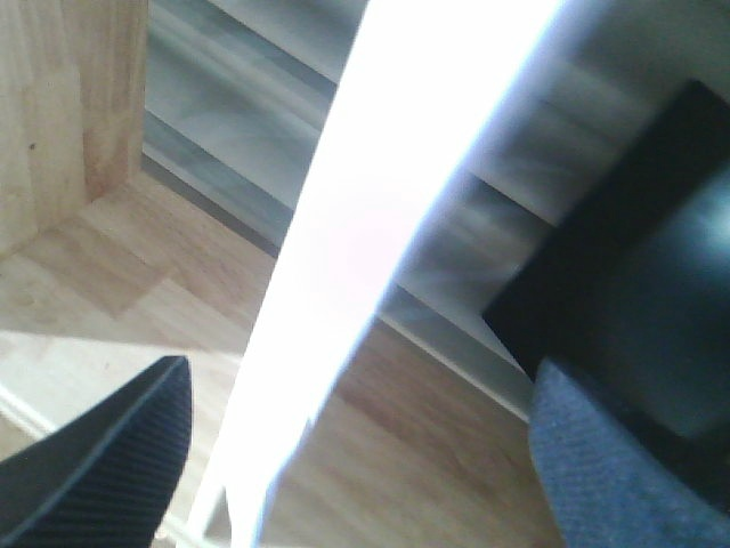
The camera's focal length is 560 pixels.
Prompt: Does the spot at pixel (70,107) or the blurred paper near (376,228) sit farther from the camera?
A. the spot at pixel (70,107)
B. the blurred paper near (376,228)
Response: A

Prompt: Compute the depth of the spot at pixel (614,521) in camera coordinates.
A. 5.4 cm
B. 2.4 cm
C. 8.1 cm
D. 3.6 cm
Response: C

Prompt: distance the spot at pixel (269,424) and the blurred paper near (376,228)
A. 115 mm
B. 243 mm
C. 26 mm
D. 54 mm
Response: A

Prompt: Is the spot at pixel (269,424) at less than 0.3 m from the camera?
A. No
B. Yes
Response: B

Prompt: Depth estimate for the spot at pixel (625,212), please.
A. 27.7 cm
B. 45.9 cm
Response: B

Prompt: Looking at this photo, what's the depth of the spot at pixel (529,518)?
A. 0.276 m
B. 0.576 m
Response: B

